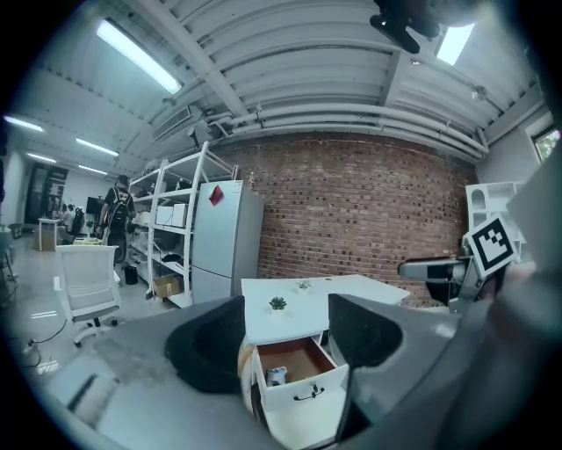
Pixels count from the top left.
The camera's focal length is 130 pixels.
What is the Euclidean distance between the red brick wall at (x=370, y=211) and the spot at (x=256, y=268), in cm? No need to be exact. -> The distance is about 140 cm.
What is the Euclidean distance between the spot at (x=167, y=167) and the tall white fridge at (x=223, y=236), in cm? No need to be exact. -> The distance is about 141 cm.
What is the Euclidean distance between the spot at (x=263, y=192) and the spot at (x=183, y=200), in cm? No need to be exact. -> The distance is about 115 cm.
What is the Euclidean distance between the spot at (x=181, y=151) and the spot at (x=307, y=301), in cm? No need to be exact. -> The distance is about 322 cm.
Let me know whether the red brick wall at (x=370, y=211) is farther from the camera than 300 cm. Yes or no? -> no
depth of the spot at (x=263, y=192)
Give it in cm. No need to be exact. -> 159 cm or so.
